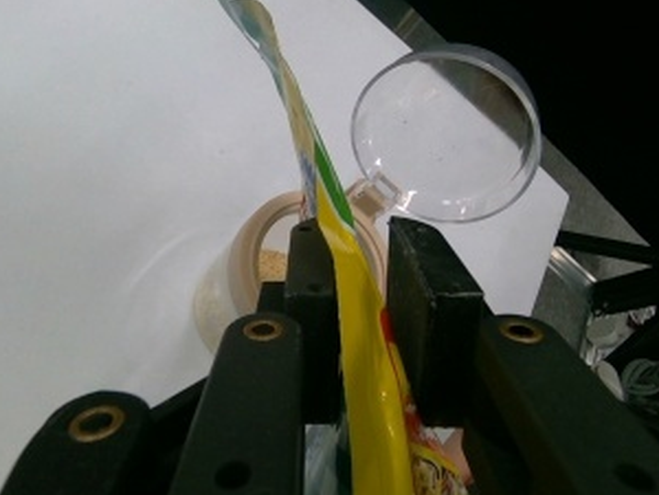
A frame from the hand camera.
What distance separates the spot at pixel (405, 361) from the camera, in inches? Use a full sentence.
The spot at pixel (405, 361) sits 3.5 in from the camera.

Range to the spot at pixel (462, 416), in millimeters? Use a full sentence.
The spot at pixel (462, 416) lies at roughly 84 mm from the camera.

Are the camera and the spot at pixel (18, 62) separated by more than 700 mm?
No.

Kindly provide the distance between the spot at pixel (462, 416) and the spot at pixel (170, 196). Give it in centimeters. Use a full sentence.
Measured point to point, the spot at pixel (462, 416) and the spot at pixel (170, 196) are 25.2 cm apart.

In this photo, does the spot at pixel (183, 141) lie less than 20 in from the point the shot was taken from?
Yes.

